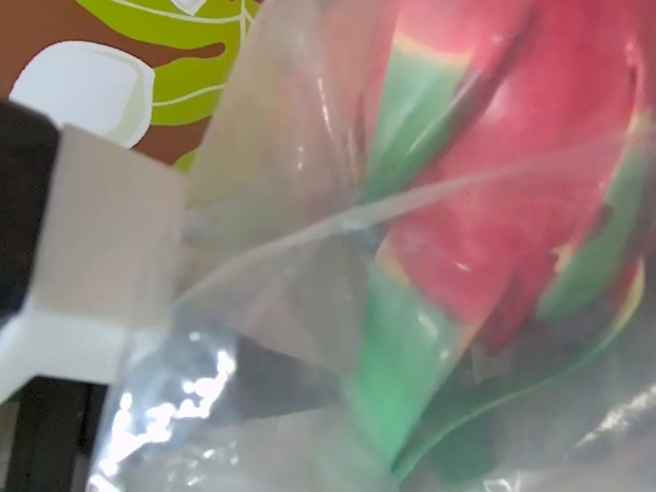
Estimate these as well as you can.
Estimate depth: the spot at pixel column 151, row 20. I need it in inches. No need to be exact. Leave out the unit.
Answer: 16
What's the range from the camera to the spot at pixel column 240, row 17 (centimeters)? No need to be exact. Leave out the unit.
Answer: 43
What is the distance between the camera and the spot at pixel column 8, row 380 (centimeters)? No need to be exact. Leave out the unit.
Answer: 10
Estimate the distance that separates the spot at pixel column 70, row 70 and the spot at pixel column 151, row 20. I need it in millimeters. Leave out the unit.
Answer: 65
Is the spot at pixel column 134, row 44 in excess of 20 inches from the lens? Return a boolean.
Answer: False
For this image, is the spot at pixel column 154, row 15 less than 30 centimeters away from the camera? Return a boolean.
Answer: False
